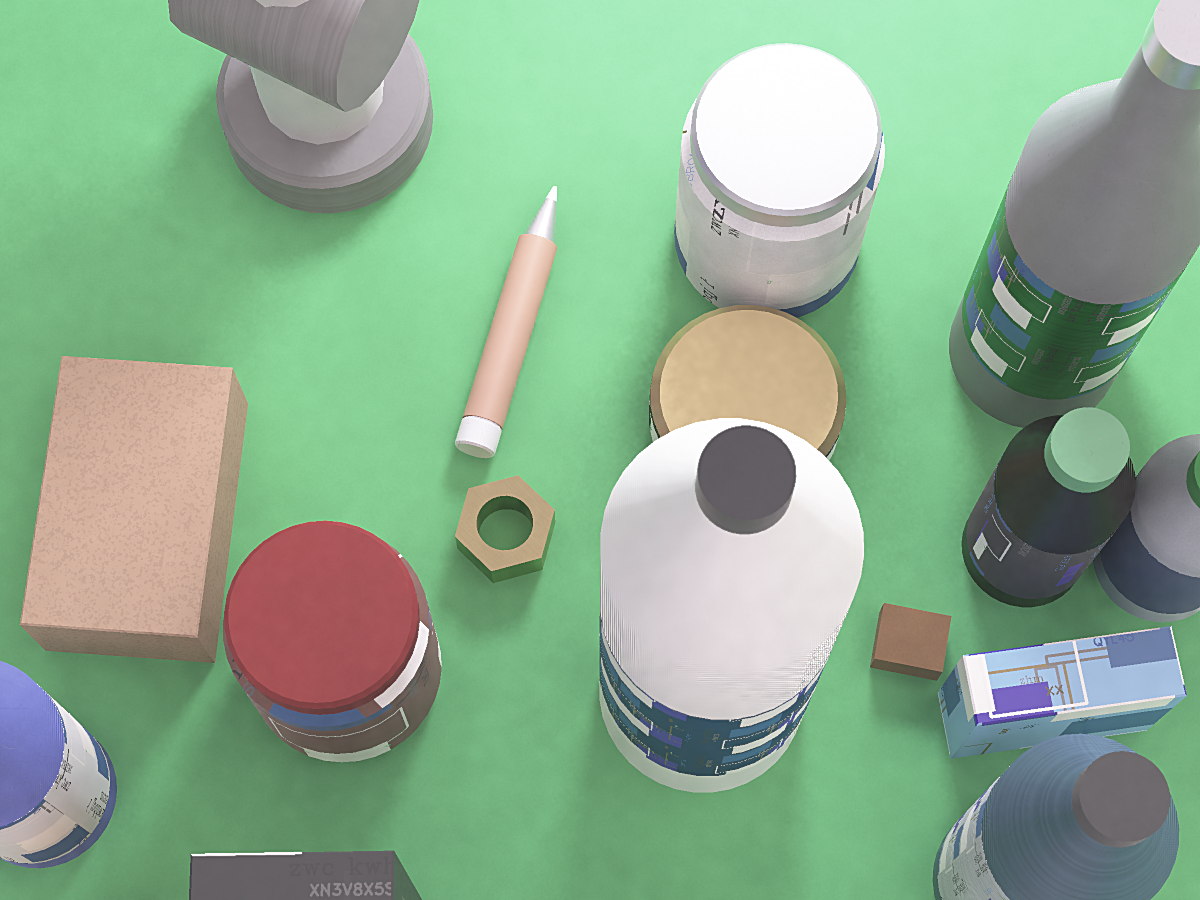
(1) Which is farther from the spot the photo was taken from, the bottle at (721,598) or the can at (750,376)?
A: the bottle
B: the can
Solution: B
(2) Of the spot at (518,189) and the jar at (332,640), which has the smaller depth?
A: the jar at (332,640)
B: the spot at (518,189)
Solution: A
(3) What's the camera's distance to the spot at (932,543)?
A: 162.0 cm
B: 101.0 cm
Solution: B
